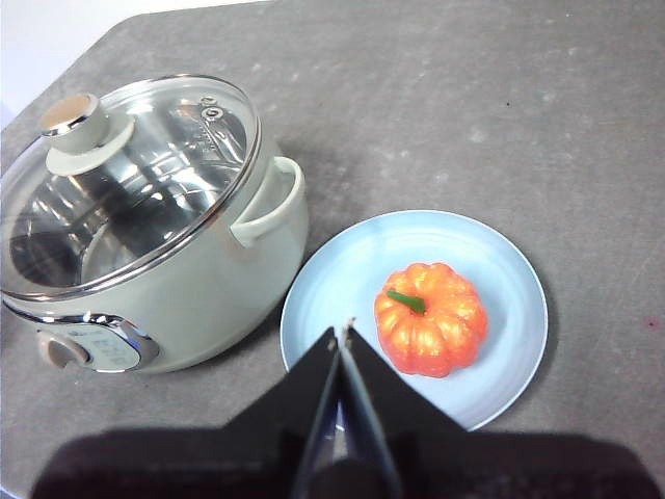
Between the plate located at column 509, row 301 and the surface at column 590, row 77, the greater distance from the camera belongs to the surface at column 590, row 77.
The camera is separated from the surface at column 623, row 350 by 32.2 cm.
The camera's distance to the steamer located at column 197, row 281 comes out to 32.2 cm.
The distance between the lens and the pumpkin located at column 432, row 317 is 31.2 cm.
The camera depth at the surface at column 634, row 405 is 30.0 cm.
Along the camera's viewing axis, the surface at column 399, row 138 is 51.5 cm out.
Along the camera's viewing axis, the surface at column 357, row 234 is 42.0 cm out.
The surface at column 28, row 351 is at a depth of 46.3 cm.
